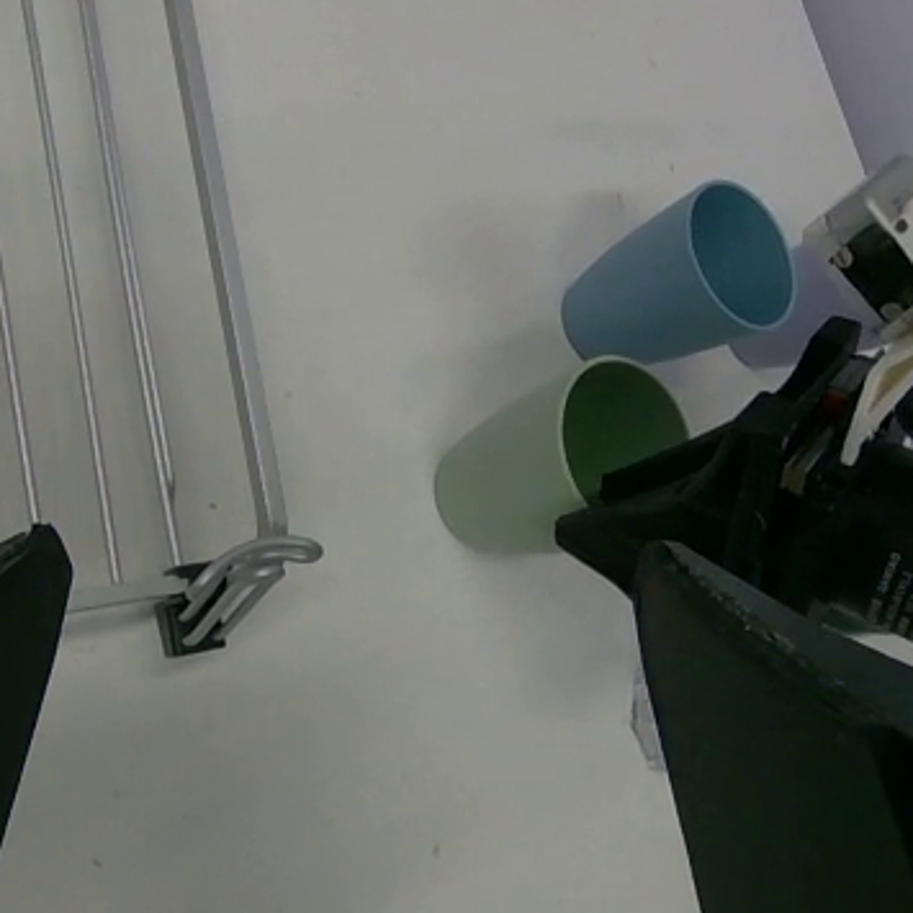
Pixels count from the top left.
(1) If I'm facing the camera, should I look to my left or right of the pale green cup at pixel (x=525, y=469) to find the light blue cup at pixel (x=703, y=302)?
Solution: left
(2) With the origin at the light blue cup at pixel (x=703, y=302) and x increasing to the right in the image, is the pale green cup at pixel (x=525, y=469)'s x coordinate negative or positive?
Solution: negative
